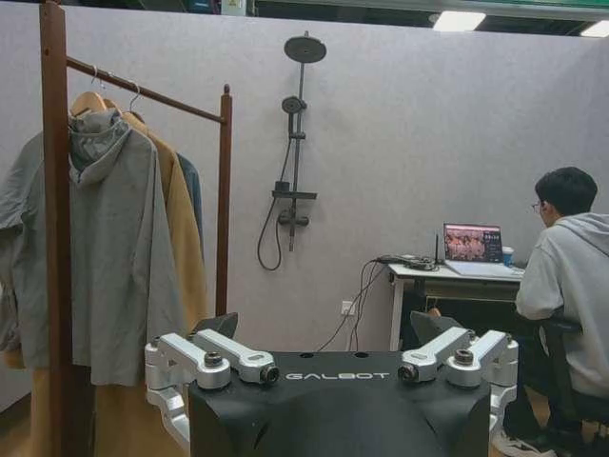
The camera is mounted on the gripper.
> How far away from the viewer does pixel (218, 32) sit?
231 cm
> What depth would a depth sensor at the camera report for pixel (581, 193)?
145 cm
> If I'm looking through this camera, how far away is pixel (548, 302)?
136 cm
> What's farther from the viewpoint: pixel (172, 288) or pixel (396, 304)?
Pixel (396, 304)
